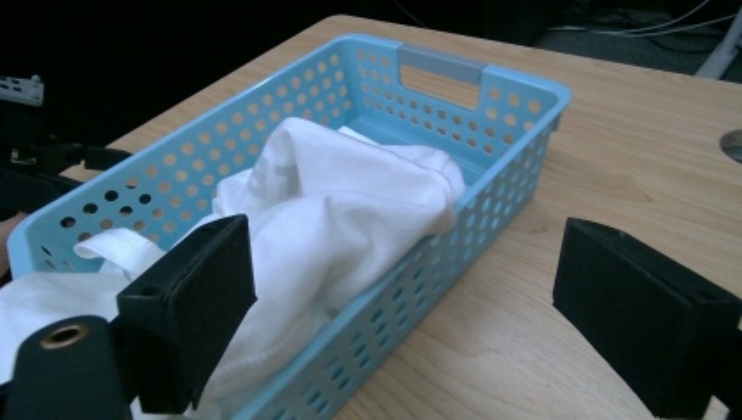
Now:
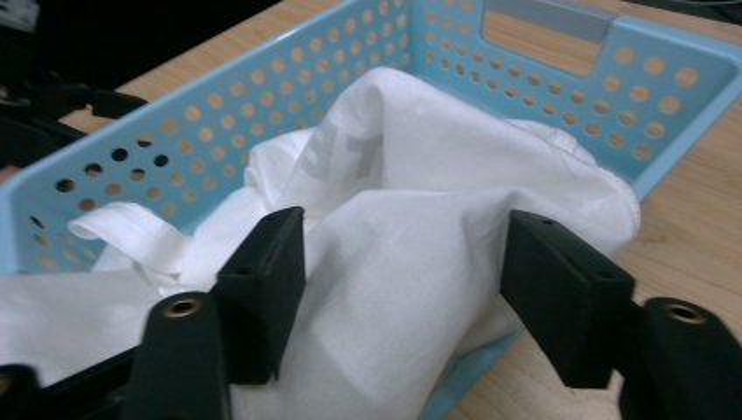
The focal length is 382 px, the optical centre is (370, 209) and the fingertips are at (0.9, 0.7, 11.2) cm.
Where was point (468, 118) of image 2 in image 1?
[345, 144]
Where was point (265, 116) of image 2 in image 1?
[230, 158]
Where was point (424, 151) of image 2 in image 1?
[321, 169]
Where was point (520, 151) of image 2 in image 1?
[379, 163]
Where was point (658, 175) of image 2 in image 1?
[495, 172]
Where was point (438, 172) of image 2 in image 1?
[333, 182]
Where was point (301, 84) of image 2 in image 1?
[259, 131]
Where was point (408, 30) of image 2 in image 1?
[346, 82]
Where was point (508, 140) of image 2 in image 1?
[370, 157]
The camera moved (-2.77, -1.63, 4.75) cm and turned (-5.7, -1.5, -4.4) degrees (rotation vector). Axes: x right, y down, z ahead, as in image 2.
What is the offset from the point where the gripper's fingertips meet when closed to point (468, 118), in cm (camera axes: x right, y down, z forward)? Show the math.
In image 1: (345, 144)
Lens distortion: small
With the camera's turn undone = (345, 144) rotated by (5.7, 1.5, 4.4) degrees = (361, 103)
Disparity in x = 361 - 468 = -107 px
Pixels from centre = 361 - 370 = -9 px
Depth = (focal length * move right - pixels from centre * move ahead) / disparity = (382 * (-2.77) - (-9) * 4.75) / (-107) = (-1058.14 - (-42.75)) / (-107) = -1015.39 / (-107) = 9.5 cm
Right of the camera = (x - centre x) * depth / focal length = (468 - 370) * 9.5 / 382 = 2.4 cm
Down from the camera = (y - centre y) * depth / focal length = (118 - 209) * 9.5 / 382 = -2.3 cm
From the fingertips = (right, down, depth) - fingertips = (2.4, -2.3, 9.5) - (0.9, 0.7, 11.2) = (1.5, -3.0, -1.7) cm
Is that point where the fingertips would close? no
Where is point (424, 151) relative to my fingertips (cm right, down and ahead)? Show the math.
In image 1: (321, 169)
Lens distortion: small
With the camera's turn undone = (321, 169) rotated by (5.7, 1.5, 4.4) degrees = (335, 127)
Disparity in x = 335 - 424 = -89 px
Pixels from centre = 335 - 370 = -35 px
Depth = (focal length * move right - pixels from centre * move ahead) / disparity = (382 * (-2.77) - (-35) * 4.75) / (-89) = (-1058.14 - (-166.25)) / (-89) = -891.89 / (-89) = 10.0 cm
Right of the camera = (x - centre x) * depth / focal length = (424 - 370) * 10.0 / 382 = 1.4 cm
Down from the camera = (y - centre y) * depth / focal length = (151 - 209) * 10.0 / 382 = -1.5 cm
From the fingertips = (right, down, depth) - fingertips = (1.4, -1.5, 10.0) - (0.9, 0.7, 11.2) = (0.5, -2.2, -1.2) cm
Is that point where the fingertips would close? no
